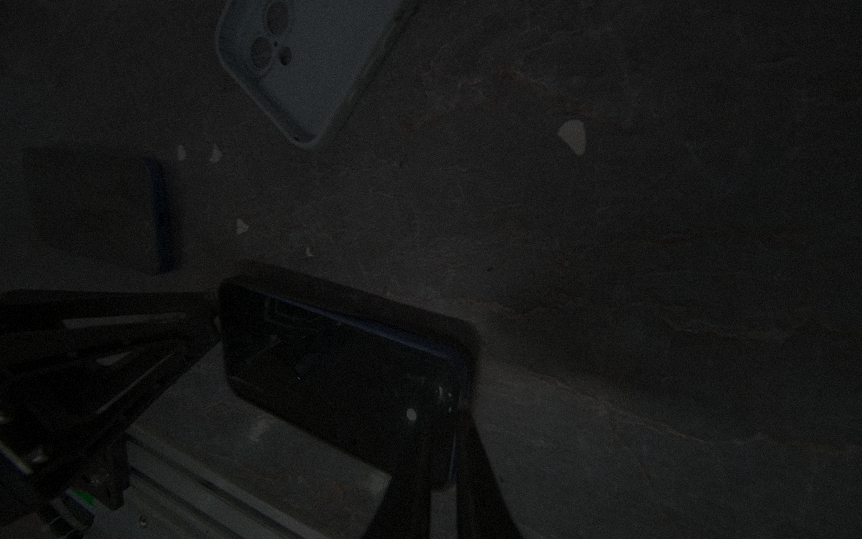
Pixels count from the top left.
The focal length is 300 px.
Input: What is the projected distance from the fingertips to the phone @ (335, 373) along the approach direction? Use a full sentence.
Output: The forward distance from the fingertips along the tool axis to the phone @ (335, 373) is 5.2 cm.
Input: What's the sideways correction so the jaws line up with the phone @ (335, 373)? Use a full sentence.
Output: With respect to the gripper tips, the lateral displacement of the phone @ (335, 373) is 5.3 cm left.
